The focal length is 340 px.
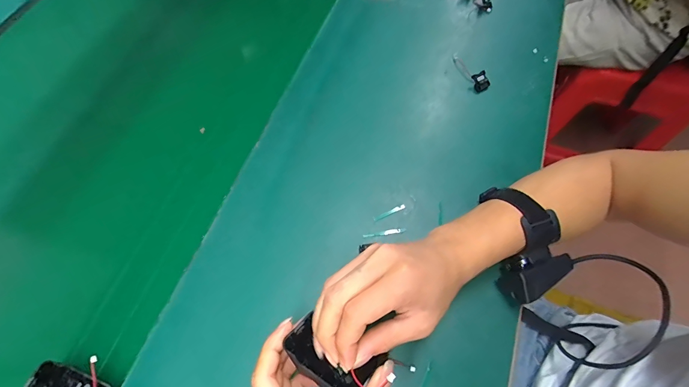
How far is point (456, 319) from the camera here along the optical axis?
344 millimetres

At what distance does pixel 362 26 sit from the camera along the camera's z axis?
0.510m

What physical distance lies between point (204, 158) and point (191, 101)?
9.7cm

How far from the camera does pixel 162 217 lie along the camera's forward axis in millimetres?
427

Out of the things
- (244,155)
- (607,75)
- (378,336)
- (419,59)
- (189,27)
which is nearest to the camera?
(378,336)

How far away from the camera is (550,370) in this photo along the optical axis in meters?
0.409

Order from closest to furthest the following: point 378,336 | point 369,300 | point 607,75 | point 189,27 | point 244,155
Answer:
1. point 369,300
2. point 378,336
3. point 244,155
4. point 189,27
5. point 607,75

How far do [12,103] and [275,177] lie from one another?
17.05 inches

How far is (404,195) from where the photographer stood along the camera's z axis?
40.3cm

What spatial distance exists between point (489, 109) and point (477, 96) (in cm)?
2.6

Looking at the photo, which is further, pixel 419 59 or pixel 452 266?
pixel 419 59

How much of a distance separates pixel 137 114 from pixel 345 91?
0.980ft

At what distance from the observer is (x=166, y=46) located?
532mm

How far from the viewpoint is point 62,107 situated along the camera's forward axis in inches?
19.51

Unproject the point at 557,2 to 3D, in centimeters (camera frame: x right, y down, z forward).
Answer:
(36.3, -32.6, 57.5)

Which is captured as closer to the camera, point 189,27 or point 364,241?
point 364,241

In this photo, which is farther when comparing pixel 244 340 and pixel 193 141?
pixel 193 141

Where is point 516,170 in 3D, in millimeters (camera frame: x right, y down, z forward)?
(214, -28, 418)

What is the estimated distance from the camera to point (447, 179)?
1.362 feet

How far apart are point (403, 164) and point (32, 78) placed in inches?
22.93

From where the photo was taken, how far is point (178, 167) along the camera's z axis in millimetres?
449

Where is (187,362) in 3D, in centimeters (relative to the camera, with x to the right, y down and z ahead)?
(-15.8, 17.0, 33.8)

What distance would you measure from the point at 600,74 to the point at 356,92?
4.114ft
